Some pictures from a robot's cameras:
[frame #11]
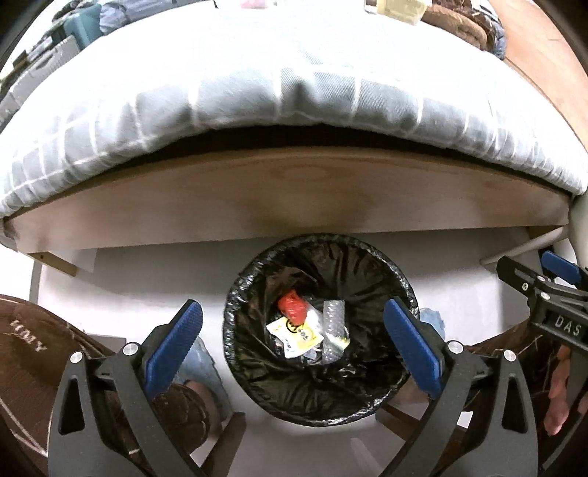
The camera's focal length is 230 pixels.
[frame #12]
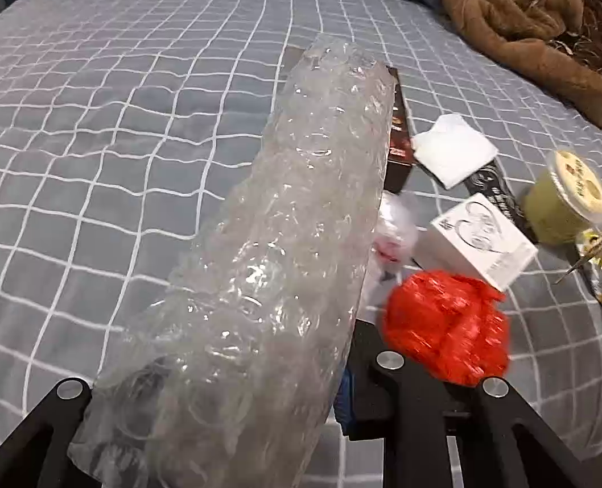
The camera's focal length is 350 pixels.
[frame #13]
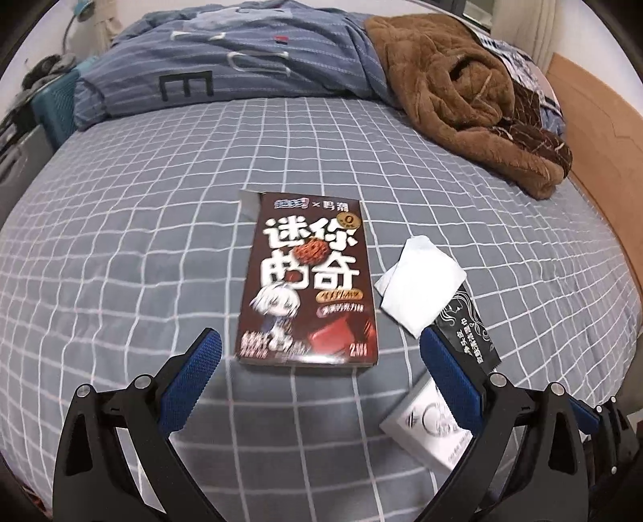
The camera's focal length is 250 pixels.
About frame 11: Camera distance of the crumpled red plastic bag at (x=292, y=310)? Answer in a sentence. I'd estimate 46 centimeters.
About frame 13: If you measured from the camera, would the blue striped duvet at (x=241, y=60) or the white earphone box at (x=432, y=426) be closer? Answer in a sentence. That's the white earphone box.
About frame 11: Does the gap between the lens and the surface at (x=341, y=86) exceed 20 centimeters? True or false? false
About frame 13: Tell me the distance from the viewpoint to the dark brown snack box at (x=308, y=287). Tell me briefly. About 17 centimeters.
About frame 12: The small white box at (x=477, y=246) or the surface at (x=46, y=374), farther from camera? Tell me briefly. Looks like the small white box at (x=477, y=246).
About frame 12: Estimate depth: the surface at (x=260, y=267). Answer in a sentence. It's 7 centimeters away.
